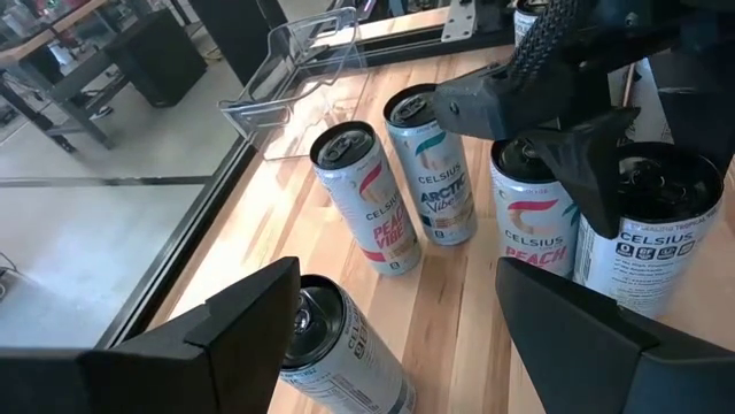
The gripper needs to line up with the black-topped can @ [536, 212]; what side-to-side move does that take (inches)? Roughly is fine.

right: 3 in

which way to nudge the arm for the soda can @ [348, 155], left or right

left

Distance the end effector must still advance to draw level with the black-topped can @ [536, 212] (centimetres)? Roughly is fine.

11 cm

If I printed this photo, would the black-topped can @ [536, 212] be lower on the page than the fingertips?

no

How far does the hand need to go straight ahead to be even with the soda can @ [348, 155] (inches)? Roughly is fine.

7 in

